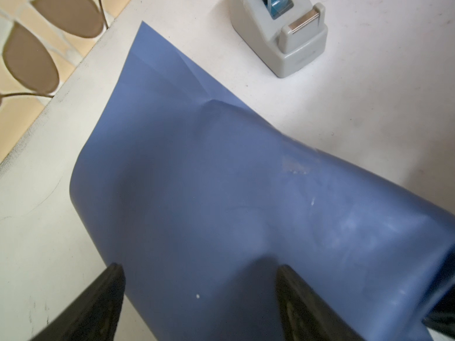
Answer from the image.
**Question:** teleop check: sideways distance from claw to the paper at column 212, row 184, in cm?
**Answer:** right by 0.8 cm

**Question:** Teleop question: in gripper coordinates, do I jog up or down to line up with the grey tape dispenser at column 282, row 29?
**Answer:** up

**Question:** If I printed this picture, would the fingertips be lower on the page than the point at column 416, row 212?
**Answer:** yes

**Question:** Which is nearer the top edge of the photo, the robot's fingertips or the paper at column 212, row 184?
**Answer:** the paper at column 212, row 184

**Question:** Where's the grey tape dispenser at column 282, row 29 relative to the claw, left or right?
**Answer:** right

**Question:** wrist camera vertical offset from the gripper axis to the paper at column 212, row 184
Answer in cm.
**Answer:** up by 2.6 cm

